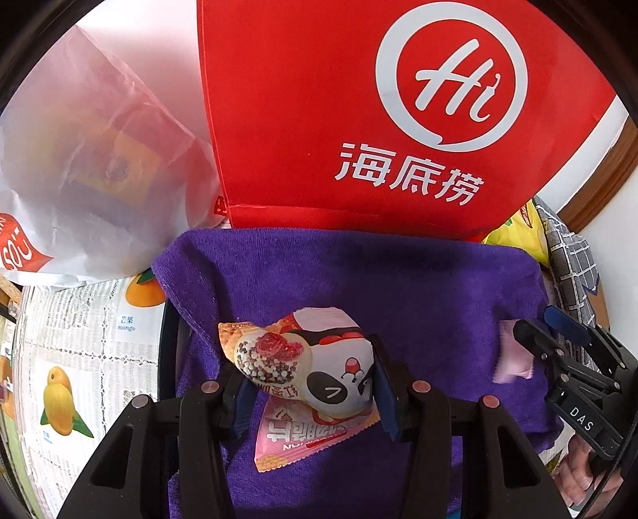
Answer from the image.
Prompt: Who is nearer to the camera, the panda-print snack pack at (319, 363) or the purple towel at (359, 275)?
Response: the panda-print snack pack

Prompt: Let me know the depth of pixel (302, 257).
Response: roughly 6.6 inches

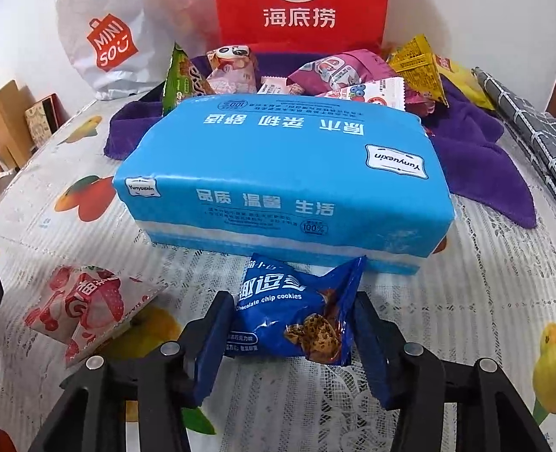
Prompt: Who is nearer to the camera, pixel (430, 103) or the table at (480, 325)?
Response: the table at (480, 325)

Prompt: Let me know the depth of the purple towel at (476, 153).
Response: roughly 5.6 inches

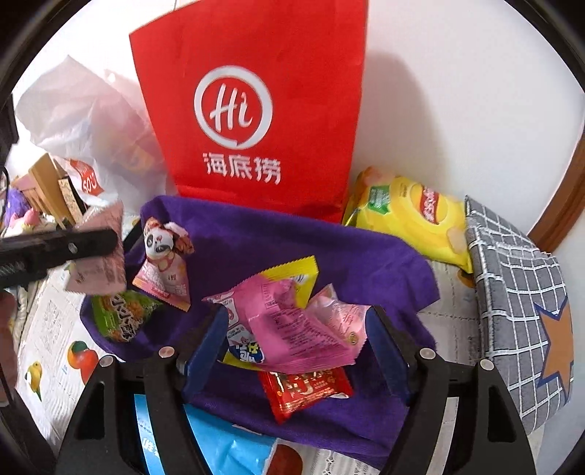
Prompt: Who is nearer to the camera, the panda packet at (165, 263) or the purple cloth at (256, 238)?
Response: the panda packet

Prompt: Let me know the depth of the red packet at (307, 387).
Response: roughly 5.9 inches

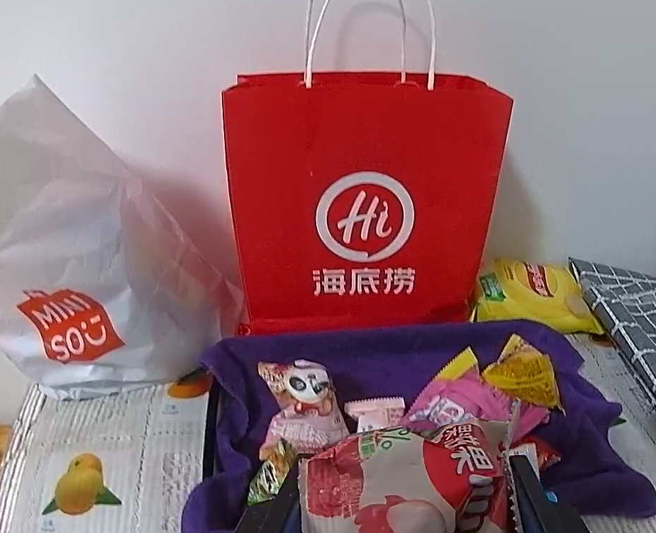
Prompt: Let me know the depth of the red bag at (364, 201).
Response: roughly 14.3 inches

